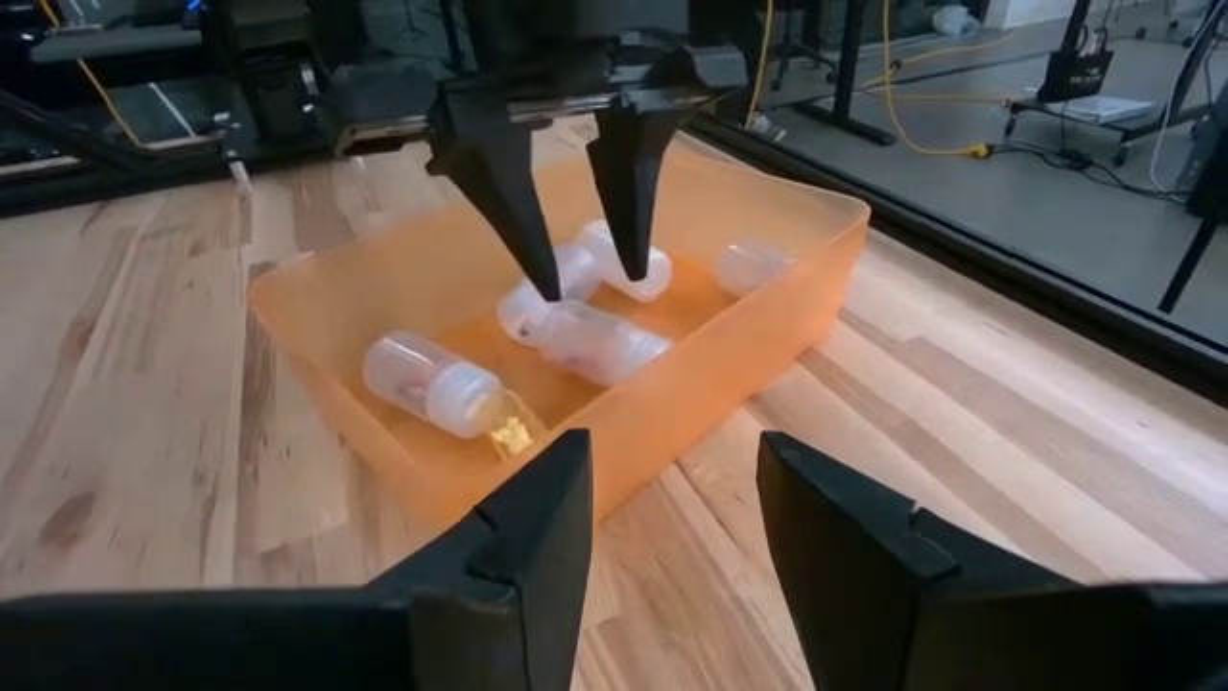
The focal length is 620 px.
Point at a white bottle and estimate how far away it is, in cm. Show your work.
Position in the image: (590, 342)
Endpoints: (586, 377), (614, 316)
Size in pixels = √((614 - 586)² + (377 - 316)²) = 67 px
Real size ≈ 3.2 cm
Depth = focal length × real size / size in pixels = 620 × 3.2 / 67 = 29.6 cm
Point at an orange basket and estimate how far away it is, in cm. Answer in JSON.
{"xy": [419, 279], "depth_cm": 34.5}
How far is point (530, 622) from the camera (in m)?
0.064
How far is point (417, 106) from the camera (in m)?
0.215
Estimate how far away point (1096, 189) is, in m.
2.615
